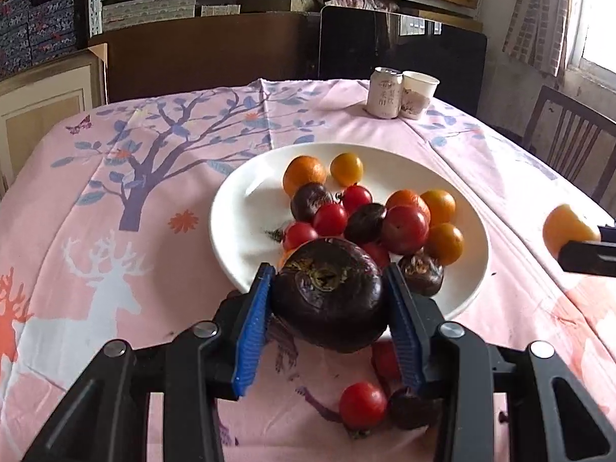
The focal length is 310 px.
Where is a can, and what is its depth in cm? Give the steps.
Position in the image: (383, 101)
Edge pixels: (368, 90), (401, 96)
Span in the image = √((401 − 368)² + (96 − 90)²) = 34 px
Actual span ≈ 6.2 cm
Distance from the camera = focal length × actual span ÷ span in the image = 310 × 6.2 ÷ 34 = 56.5 cm
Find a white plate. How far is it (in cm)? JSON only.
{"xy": [252, 203], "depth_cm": 29.9}
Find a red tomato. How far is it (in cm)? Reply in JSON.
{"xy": [363, 403], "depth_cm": 14.8}
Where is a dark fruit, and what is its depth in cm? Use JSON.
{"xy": [327, 289], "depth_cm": 10.6}
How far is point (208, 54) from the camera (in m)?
1.057
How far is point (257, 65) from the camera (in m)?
1.150
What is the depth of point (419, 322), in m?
0.083
